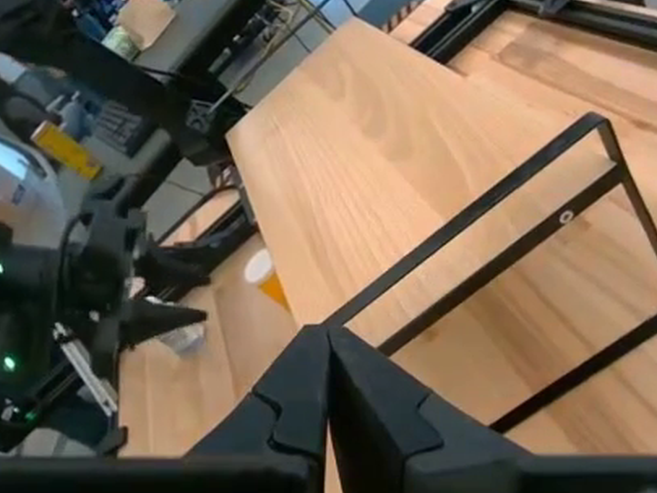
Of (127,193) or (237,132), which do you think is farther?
(127,193)

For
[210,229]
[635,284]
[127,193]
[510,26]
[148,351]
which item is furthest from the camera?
[127,193]

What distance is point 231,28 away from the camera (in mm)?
1013

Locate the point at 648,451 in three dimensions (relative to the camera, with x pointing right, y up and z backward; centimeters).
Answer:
(18.9, -12.2, -32.7)

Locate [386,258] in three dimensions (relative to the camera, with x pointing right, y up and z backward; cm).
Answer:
(3.5, -0.8, -33.3)

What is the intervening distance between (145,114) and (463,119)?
397mm

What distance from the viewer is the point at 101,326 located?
0.44 meters

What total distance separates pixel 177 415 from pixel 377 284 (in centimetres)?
43.5

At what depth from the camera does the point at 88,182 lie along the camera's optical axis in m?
1.15

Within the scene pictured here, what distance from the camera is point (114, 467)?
0.03 meters

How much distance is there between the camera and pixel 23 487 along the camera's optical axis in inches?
1.29

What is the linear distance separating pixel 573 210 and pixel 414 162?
119 millimetres

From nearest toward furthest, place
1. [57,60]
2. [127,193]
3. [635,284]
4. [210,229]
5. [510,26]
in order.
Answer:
[635,284] < [57,60] < [510,26] < [210,229] < [127,193]

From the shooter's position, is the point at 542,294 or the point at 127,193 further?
the point at 127,193

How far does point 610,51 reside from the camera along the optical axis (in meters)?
0.53

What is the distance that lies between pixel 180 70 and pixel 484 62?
59.5cm

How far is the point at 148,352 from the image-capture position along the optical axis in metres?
0.74

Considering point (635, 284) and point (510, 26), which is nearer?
point (635, 284)

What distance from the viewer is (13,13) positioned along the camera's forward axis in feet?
1.55

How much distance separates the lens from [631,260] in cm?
39.8

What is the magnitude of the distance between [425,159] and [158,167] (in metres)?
0.78

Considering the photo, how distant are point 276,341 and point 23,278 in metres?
0.27

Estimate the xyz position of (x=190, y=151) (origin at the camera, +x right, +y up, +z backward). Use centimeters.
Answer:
(-17.6, 12.1, -66.0)
